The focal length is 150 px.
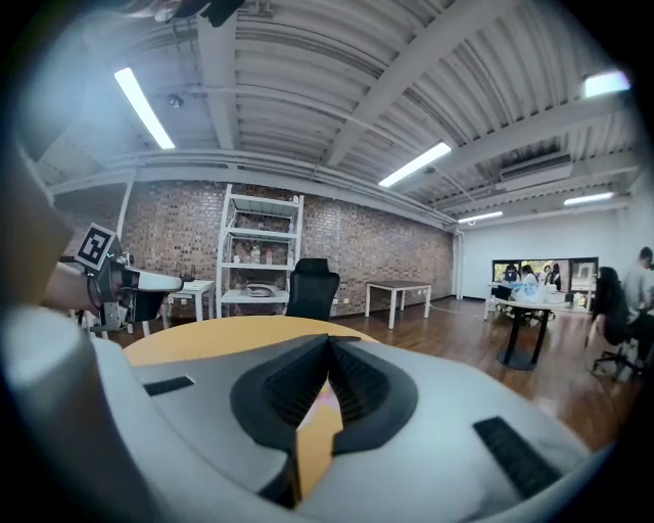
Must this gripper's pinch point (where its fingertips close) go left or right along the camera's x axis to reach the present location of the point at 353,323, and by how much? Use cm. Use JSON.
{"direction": "right", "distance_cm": 42.2}

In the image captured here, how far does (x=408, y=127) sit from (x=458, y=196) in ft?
7.893

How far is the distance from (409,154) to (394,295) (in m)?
2.296

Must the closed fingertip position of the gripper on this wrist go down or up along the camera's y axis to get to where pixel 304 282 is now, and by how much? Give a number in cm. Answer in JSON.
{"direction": "down", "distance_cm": 14.8}

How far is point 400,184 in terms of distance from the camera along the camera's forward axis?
2.814 meters

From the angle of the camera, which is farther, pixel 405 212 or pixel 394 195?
pixel 405 212

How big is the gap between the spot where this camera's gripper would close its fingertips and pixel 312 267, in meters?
1.296

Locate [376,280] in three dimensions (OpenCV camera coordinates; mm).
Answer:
(986, 413, 3111)

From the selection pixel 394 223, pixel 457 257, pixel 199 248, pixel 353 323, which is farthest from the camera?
pixel 457 257

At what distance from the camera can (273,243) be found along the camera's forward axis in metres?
2.334

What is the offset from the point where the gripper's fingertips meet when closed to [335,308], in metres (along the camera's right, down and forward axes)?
(0.131, 0.826, 2.621)

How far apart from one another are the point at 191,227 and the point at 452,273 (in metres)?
6.803

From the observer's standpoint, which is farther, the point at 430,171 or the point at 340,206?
the point at 340,206

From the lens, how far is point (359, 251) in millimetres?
2957

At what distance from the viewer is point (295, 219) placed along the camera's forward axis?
244.3 centimetres

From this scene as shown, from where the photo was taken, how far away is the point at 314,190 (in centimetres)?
257.3

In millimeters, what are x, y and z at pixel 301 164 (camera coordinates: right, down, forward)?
(-383, -1364, 1994)

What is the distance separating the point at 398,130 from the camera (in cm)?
160.0

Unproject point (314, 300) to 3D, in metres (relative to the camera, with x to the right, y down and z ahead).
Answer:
(-0.129, 0.357, 1.339)

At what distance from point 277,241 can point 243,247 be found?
52.3 cm

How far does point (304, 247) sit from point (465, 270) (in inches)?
190.40

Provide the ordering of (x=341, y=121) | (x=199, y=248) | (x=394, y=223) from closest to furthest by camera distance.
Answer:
1. (x=341, y=121)
2. (x=199, y=248)
3. (x=394, y=223)

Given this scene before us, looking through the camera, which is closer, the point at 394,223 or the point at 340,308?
the point at 340,308

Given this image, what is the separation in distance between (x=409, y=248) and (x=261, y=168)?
3523mm

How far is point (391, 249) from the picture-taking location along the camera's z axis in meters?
3.300

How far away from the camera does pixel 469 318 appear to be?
2315 millimetres

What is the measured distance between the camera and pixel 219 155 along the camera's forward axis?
5.518 feet
